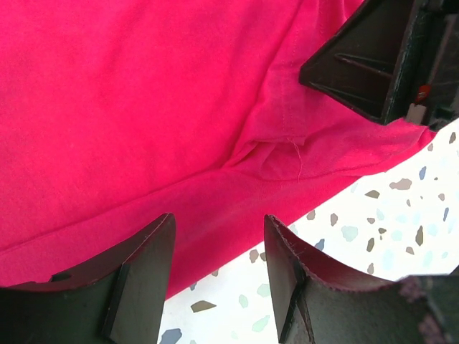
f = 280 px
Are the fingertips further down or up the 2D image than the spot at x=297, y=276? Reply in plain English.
In the 2D image, the fingertips appear further up.

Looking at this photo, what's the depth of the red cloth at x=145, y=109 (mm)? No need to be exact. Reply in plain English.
Relative to the camera, the red cloth sits at a depth of 185 millimetres.

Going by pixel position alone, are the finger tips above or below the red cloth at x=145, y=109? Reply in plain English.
In the camera image, the finger tips are below the red cloth at x=145, y=109.

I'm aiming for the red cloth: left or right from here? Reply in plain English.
Aligning the TCP with the red cloth requires a shift to the left.

